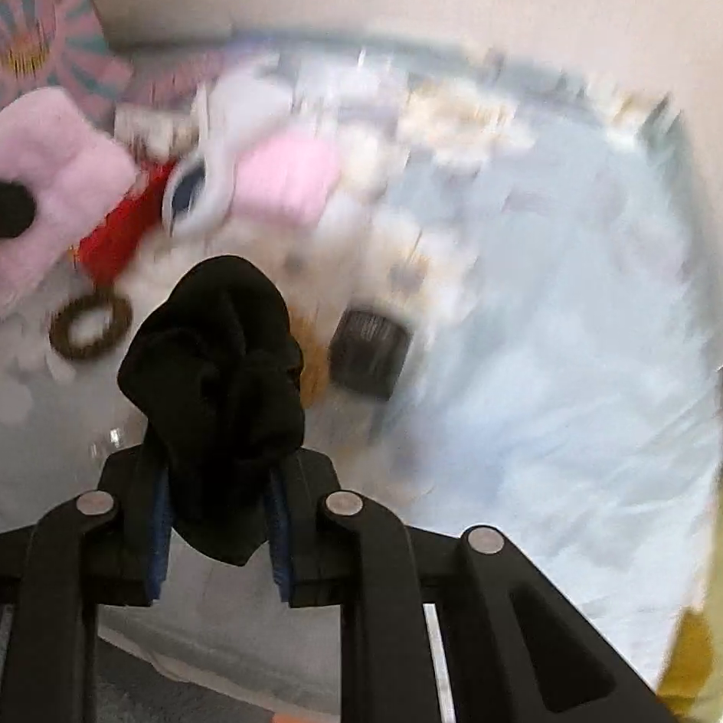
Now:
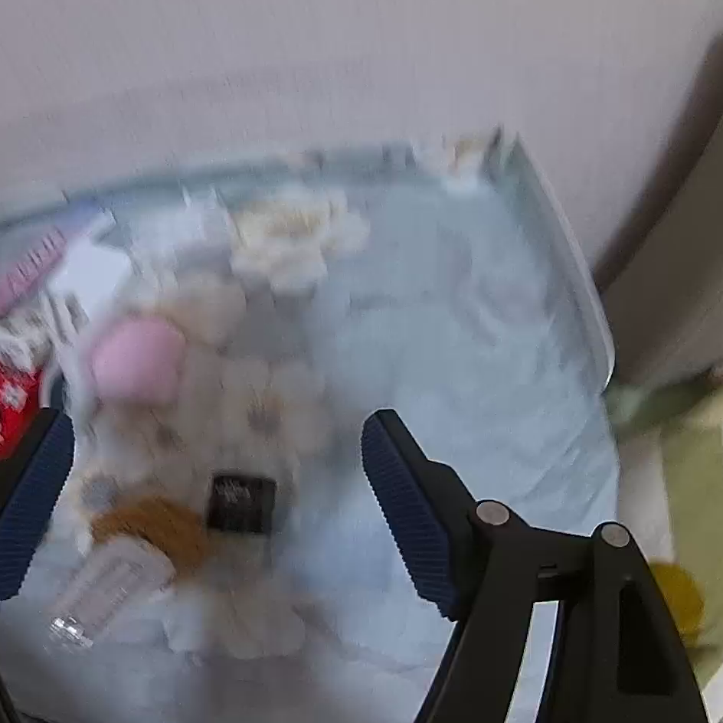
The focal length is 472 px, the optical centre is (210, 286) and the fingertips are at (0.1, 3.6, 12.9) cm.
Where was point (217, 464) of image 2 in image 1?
[351, 303]
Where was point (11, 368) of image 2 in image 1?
[142, 152]
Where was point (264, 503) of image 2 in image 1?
[397, 355]
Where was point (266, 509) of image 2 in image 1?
[396, 363]
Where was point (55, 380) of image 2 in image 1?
[187, 176]
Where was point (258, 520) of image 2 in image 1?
[386, 371]
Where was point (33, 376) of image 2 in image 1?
[163, 167]
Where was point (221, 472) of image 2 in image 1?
[357, 309]
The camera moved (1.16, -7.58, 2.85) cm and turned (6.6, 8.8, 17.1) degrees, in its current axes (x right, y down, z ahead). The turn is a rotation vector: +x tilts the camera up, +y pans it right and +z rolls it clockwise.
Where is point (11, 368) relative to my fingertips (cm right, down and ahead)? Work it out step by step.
Same point in image 1: (142, 152)
Lens distortion: too large to triangulate
Depth ≈ 26.6 cm
Right of the camera ≈ -12.1 cm
Down from the camera ≈ 4.9 cm
Offset = (right, down, depth) - fingertips = (-12.1, 4.9, 26.6) - (0.1, 3.6, 12.9) = (-12.2, 1.3, 13.7) cm
Between the fingers? no
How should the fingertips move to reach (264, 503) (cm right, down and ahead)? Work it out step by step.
Same point in image 1: (397, 355)
Lens distortion: too large to triangulate
Depth ≈ 20.8 cm
Right of the camera ≈ 2.6 cm
Down from the camera ≈ 10.4 cm
Offset = (right, down, depth) - fingertips = (2.6, 10.4, 20.8) - (0.1, 3.6, 12.9) = (2.5, 6.8, 7.9) cm
Between the fingers? no
